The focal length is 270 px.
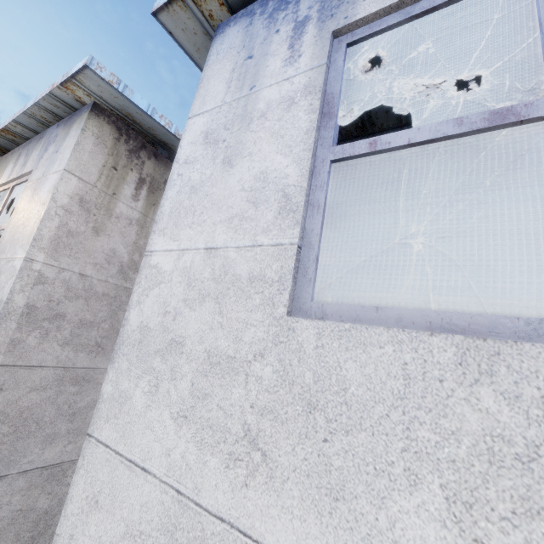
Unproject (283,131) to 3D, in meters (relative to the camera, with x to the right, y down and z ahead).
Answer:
(0.08, -0.98, 1.90)

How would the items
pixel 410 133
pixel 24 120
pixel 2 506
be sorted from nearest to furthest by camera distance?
pixel 410 133 < pixel 2 506 < pixel 24 120

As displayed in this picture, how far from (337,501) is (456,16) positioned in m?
4.02

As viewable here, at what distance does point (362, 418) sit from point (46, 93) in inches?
242

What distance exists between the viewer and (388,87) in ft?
11.4

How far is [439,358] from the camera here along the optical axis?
105cm

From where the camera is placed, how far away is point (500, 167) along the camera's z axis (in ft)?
15.5

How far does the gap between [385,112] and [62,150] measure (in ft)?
16.3

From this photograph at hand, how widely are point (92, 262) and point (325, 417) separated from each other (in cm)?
447

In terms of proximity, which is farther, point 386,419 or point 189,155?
point 189,155

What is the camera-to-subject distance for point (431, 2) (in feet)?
5.57

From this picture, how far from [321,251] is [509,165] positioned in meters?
5.14

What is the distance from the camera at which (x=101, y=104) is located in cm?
438

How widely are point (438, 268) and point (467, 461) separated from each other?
35.5ft

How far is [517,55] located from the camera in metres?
2.91

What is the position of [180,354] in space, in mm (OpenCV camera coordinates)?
(-572, 519, 1704)

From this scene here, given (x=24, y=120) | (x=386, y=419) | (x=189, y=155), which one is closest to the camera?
(x=386, y=419)

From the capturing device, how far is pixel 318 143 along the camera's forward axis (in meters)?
1.79

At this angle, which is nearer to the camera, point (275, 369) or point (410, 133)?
point (275, 369)

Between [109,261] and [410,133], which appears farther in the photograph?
[109,261]

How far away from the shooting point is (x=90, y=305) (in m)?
4.30

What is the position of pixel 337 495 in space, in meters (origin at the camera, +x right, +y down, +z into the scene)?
(0.26, 0.88, 1.07)

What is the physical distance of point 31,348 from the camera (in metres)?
3.68
